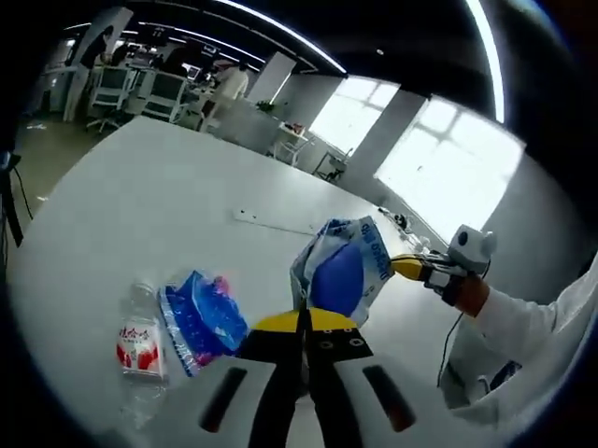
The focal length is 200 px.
Operator: What's the distance to the white-and-blue plastic packet at (341, 271) from the camera position?
A) 0.3 ft B) 1.1 ft C) 0.6 ft
Robot: C
Operator: What distance separates the point at (444, 176) from the camera?
A) 31.0 ft B) 14.4 ft C) 3.1 ft D) 6.7 ft
Robot: D
Operator: How far apart are the white table at (141, 206) and the white-and-blue plastic packet at (341, 271) in real space, point to point?
A) 2.0 ft B) 3.4 ft C) 1.2 ft D) 5.7 ft
Robot: C
